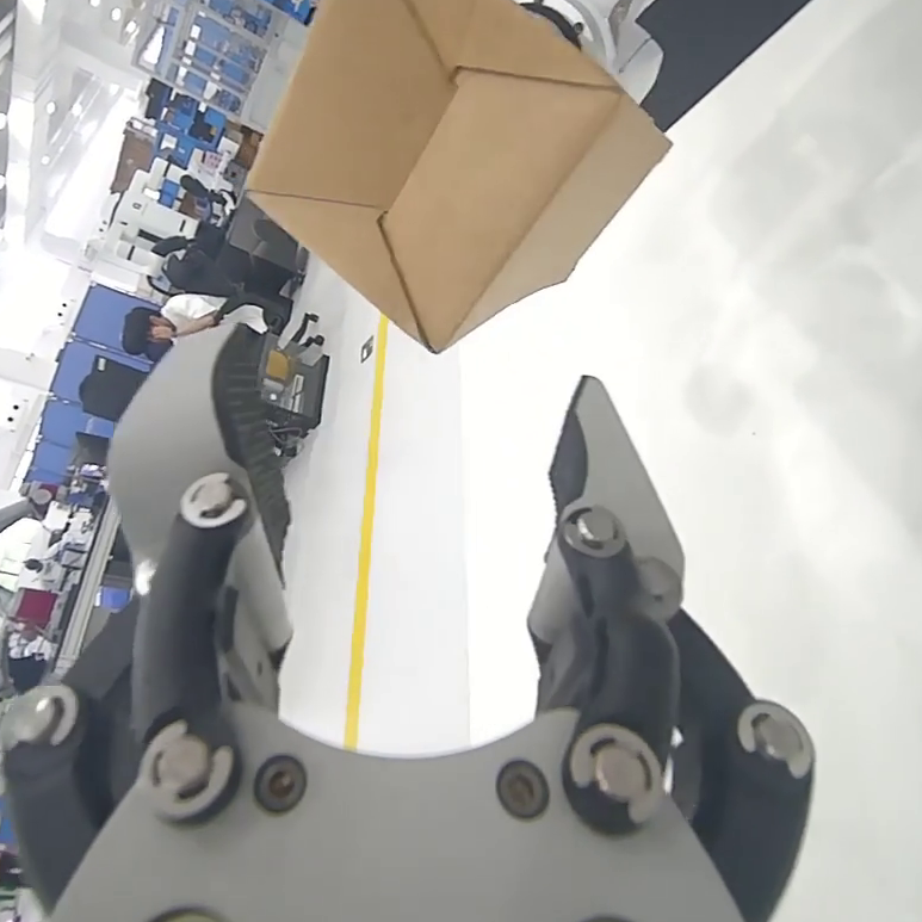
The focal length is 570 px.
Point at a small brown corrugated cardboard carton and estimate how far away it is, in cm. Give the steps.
Position in the image: (443, 150)
Edges: (330, 266), (529, 13)
Size in pixels = √((529 - 330)² + (266 - 13)²) = 322 px
Actual size ≈ 8.1 cm
Depth = focal length × actual size / size in pixels = 570 × 8.1 / 322 = 14.3 cm
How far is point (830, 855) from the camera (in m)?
0.281
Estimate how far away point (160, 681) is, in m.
0.066
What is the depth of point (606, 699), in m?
0.066
